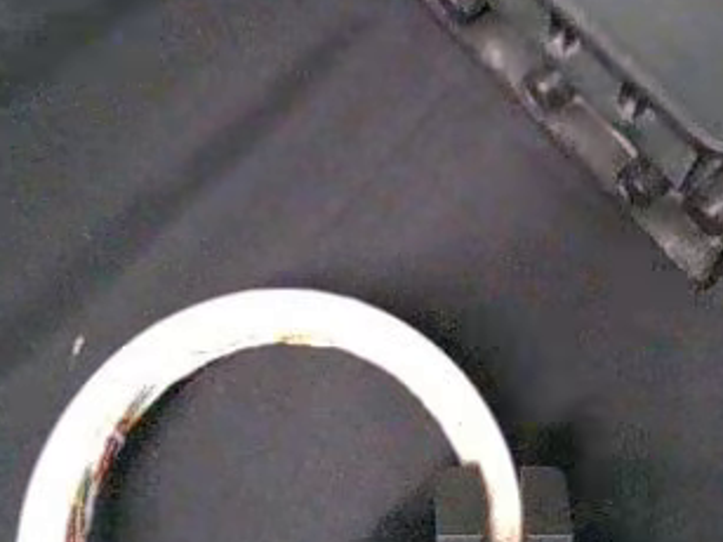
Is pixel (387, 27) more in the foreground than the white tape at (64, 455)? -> Nope
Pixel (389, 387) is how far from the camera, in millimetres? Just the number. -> 206
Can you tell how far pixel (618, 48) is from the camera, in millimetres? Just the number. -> 128
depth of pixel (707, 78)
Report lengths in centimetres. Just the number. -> 12.4
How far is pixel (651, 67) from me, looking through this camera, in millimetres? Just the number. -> 126
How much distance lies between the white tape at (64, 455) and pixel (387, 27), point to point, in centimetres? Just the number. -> 12.6
